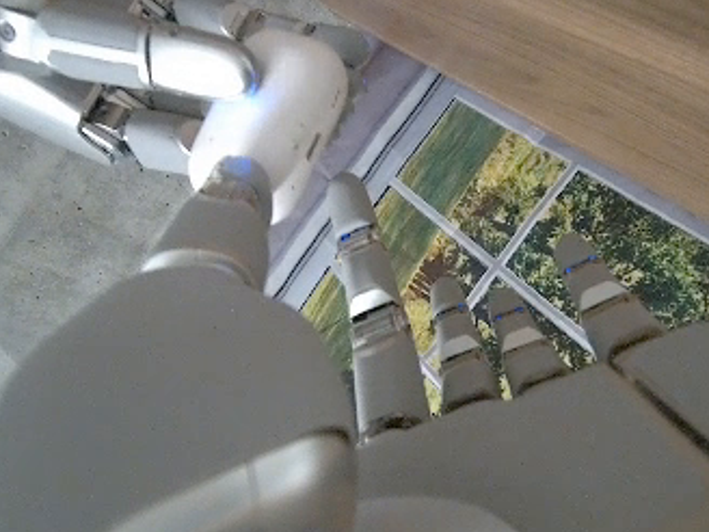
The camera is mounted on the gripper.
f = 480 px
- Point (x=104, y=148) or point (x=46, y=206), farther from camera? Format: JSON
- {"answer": "point (x=46, y=206)"}
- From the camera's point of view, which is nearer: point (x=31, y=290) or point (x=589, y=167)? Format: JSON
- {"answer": "point (x=589, y=167)"}
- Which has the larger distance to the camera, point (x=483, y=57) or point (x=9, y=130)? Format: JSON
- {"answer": "point (x=9, y=130)"}
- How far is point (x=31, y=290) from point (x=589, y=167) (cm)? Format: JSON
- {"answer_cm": 85.8}
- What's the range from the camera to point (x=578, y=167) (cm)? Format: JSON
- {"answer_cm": 49.1}
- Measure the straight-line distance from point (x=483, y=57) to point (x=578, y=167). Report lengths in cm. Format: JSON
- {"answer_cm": 14.6}
